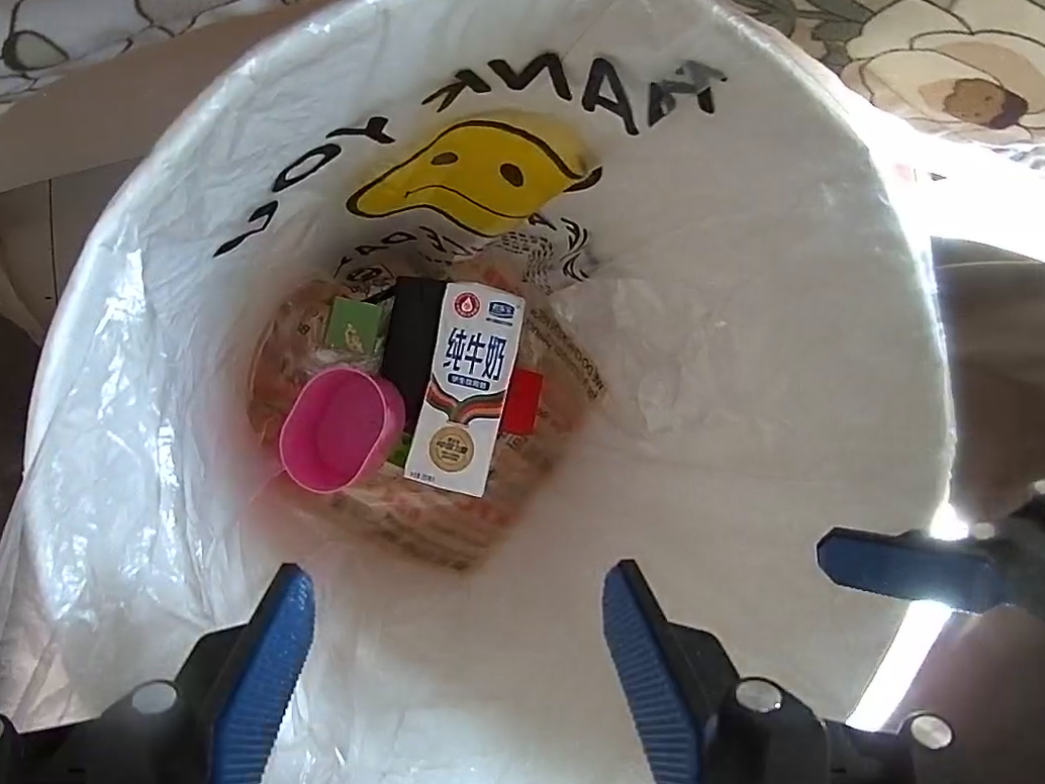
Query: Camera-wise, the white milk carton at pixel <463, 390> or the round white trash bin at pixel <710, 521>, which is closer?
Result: the round white trash bin
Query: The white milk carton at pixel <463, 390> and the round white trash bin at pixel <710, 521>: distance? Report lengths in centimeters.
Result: 16.5 cm
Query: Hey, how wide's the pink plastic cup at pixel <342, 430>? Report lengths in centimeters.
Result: 5.7 cm
